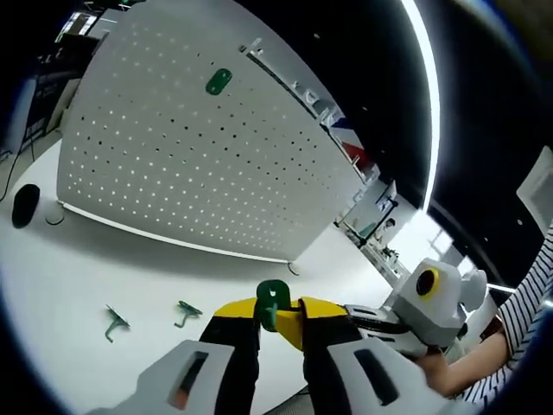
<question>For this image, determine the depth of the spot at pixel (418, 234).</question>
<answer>Somewhere near 157.8 in.</answer>
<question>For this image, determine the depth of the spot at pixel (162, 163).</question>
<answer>Somewhere near 9.6 in.</answer>
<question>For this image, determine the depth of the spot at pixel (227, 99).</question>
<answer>Somewhere near 9.1 in.</answer>
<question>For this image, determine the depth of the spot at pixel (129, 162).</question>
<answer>Somewhere near 8.3 in.</answer>
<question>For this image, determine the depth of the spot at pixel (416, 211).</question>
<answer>Somewhere near 167.3 in.</answer>
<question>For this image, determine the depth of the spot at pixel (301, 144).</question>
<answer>Somewhere near 13.6 in.</answer>
